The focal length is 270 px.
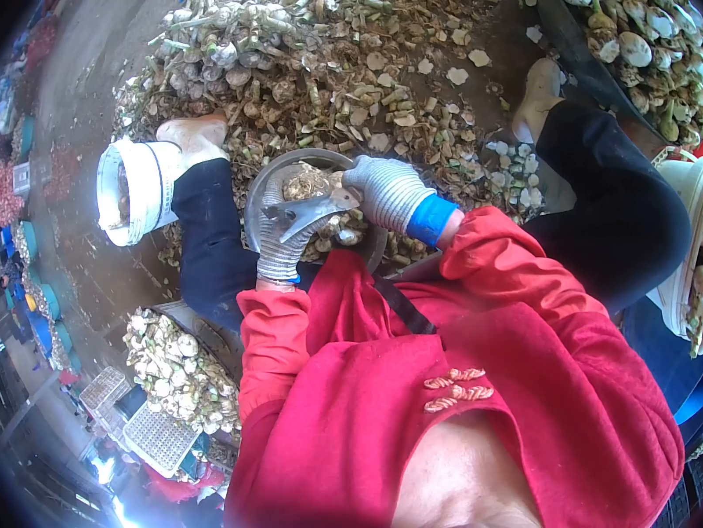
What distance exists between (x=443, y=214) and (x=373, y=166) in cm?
10.6

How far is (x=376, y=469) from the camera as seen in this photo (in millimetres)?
143

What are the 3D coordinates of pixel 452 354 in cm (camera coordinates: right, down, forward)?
(9.1, 8.3, 22.5)

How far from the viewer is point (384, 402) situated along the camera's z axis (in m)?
0.192

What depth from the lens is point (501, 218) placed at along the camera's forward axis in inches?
10.38

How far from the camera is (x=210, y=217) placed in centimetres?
48.2

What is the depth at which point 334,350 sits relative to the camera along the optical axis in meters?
0.292

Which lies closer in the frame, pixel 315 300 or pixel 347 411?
pixel 347 411

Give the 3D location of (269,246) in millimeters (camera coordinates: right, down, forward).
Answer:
(-101, -21, 323)

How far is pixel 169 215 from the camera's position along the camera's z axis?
57.6cm

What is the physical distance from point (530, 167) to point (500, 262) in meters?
0.427

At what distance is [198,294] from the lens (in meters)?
0.430

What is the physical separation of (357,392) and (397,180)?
0.239 meters

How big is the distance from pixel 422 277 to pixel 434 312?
0.540 feet

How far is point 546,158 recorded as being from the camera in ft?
1.180

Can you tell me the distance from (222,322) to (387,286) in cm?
30.6

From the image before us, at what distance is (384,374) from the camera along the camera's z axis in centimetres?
21.9

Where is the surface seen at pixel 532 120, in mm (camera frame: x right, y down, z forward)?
(332, -266, 365)

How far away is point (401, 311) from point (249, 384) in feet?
0.699
